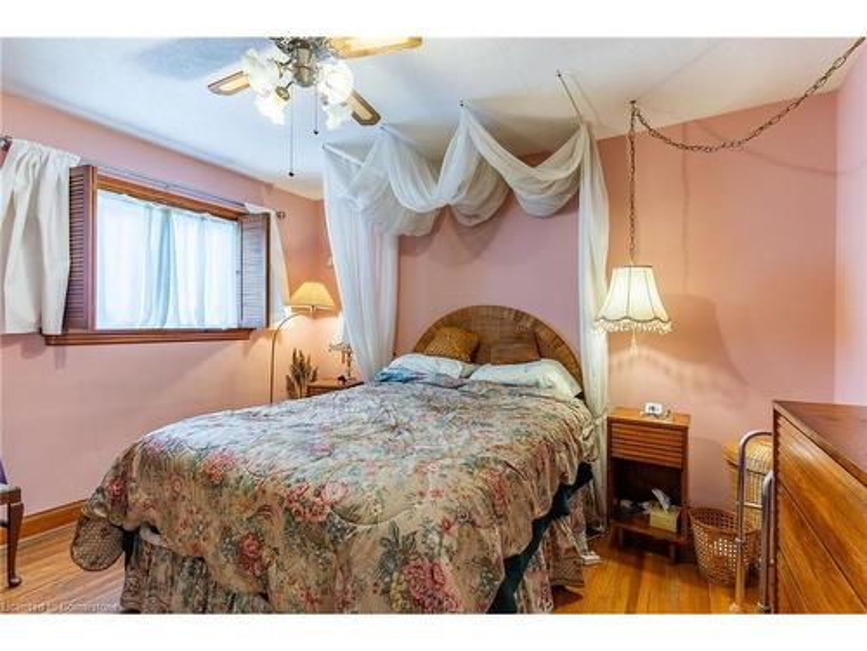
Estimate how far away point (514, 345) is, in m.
3.170
